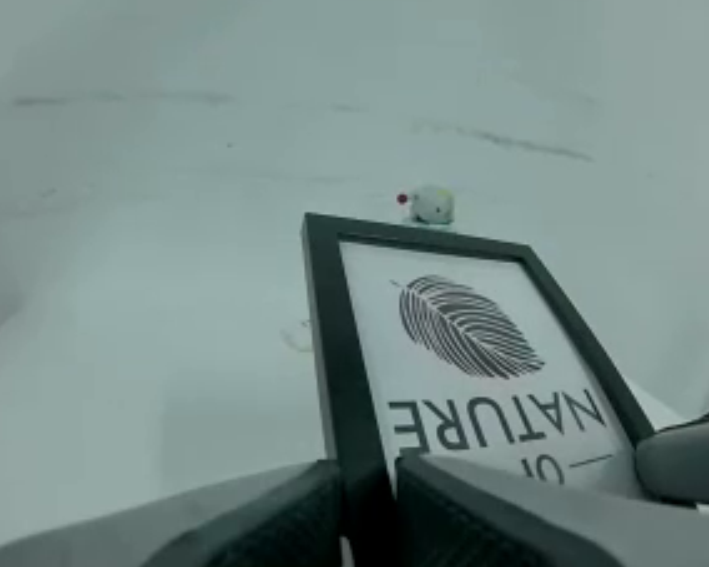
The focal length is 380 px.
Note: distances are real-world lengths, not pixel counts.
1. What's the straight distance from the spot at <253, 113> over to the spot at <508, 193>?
47.4cm
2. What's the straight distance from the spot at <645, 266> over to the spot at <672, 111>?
40.3cm
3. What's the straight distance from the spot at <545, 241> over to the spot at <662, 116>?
45.5cm
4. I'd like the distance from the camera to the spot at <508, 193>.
67.6cm
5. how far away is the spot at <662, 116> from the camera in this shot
70.5cm
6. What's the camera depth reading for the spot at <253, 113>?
51.7cm
